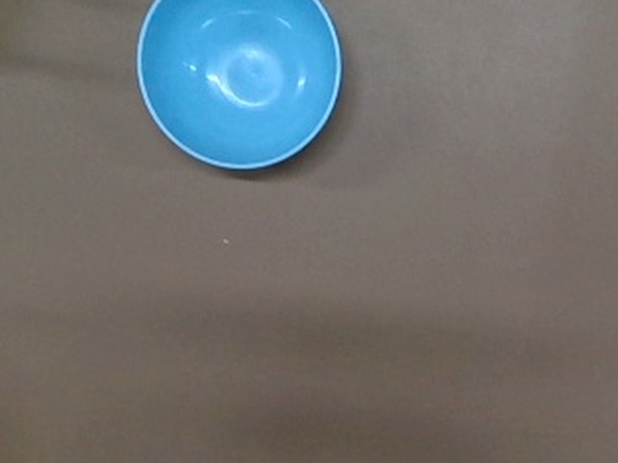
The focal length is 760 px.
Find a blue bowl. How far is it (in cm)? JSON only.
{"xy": [240, 61], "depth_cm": 53.2}
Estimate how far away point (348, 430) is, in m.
0.595
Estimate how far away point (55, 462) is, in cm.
60.2
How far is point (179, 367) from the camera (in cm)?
58.8
